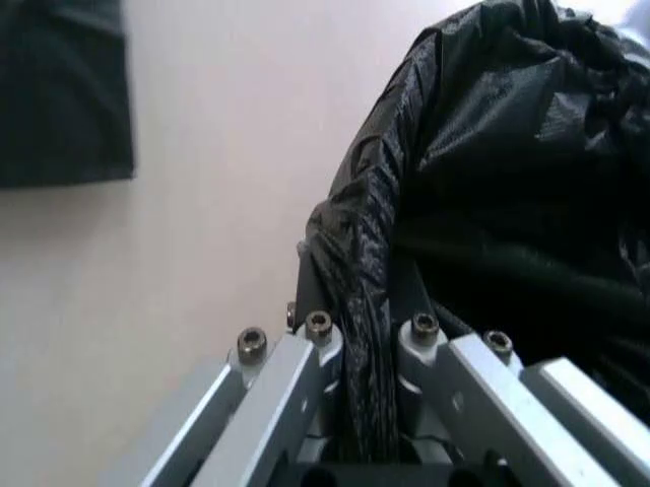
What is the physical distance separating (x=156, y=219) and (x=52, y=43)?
0.609ft

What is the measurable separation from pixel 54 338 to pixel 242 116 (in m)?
0.344

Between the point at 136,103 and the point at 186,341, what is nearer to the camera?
the point at 136,103

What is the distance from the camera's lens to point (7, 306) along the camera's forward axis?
0.323 m

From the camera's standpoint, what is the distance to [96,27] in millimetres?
324

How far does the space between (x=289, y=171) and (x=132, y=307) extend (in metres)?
0.351

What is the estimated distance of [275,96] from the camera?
1.984 ft

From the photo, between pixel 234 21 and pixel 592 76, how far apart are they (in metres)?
0.479

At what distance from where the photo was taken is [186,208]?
47.9 cm

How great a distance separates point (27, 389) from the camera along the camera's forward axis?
1.139 feet

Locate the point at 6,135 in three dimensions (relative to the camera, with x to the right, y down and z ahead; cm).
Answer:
(-27.7, -7.4, 28.2)

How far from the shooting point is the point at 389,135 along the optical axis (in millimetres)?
115

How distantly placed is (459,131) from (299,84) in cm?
55.7

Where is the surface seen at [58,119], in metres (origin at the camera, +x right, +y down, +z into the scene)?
(-0.255, -0.093, 0.310)

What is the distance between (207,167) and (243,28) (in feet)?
0.583

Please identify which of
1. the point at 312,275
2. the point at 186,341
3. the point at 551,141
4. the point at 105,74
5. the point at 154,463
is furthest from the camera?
the point at 186,341

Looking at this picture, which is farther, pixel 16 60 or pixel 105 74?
pixel 105 74

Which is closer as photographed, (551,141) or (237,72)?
(551,141)

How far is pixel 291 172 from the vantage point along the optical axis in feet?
2.229

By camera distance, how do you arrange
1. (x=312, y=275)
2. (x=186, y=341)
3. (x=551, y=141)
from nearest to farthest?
(x=312, y=275) < (x=551, y=141) < (x=186, y=341)

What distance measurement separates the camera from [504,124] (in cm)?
15.2

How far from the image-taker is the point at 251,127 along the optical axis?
0.564 metres

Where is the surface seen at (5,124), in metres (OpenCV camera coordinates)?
(-0.276, -0.080, 0.280)
